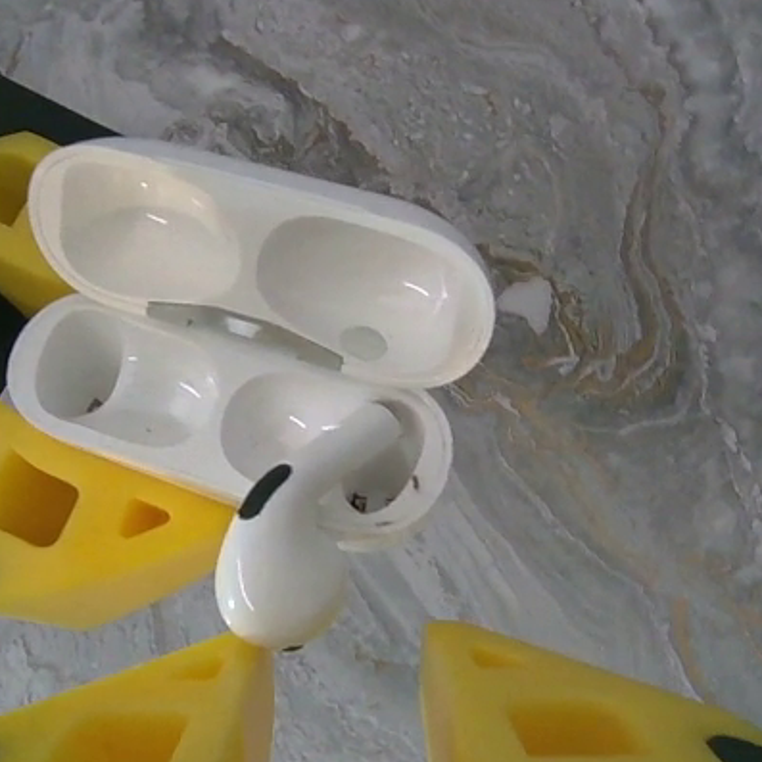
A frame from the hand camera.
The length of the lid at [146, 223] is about 6.0 cm.
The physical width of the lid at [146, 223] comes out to 1.9 cm.
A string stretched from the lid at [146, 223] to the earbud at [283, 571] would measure 4.6 cm.
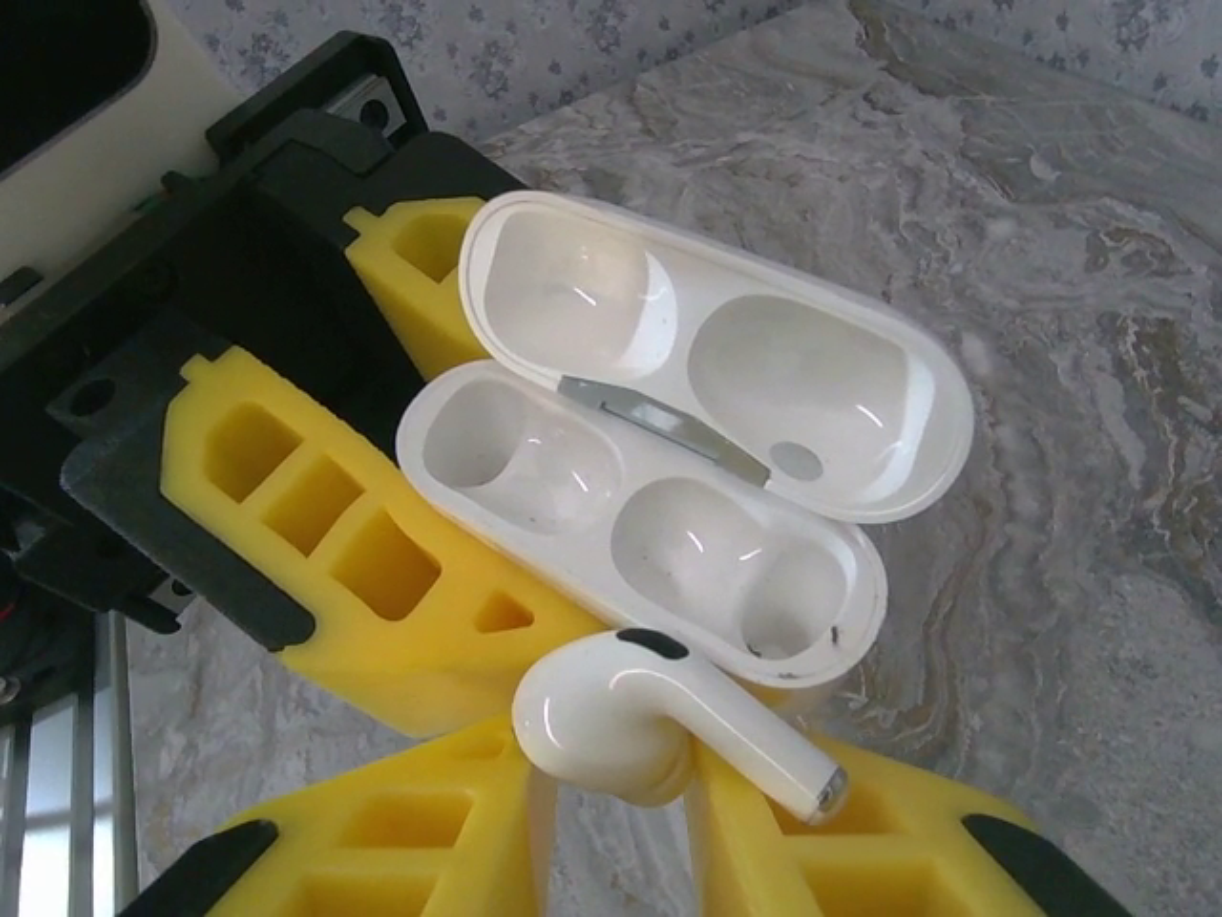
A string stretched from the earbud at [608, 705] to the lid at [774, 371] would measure 4.0 cm.
